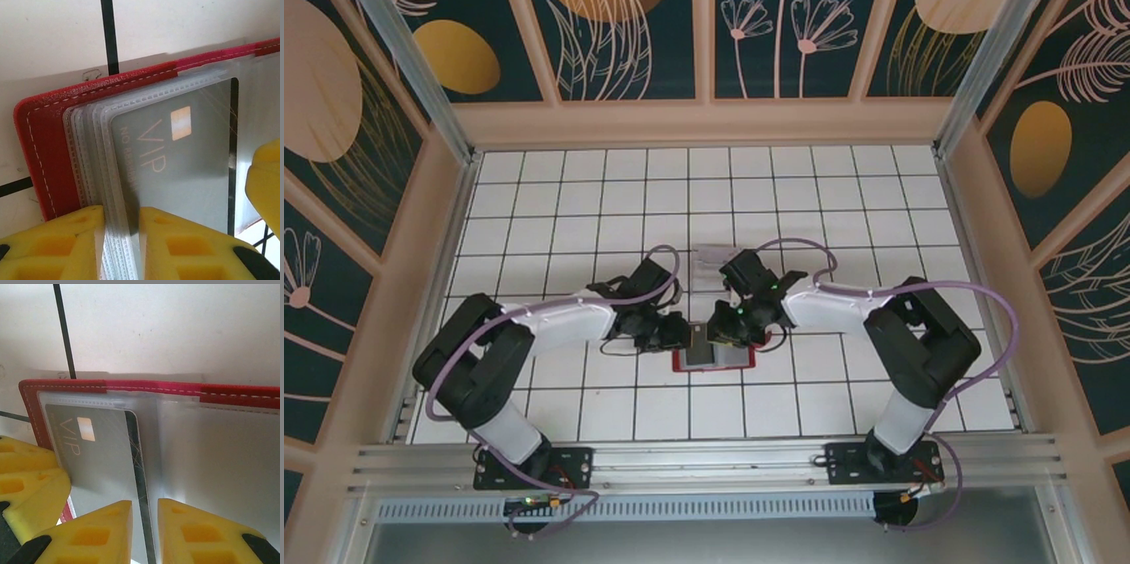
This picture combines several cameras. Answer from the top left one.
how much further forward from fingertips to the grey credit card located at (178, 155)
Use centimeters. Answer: ~1.3 cm
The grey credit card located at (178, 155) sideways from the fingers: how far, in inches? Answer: right 0.8 in
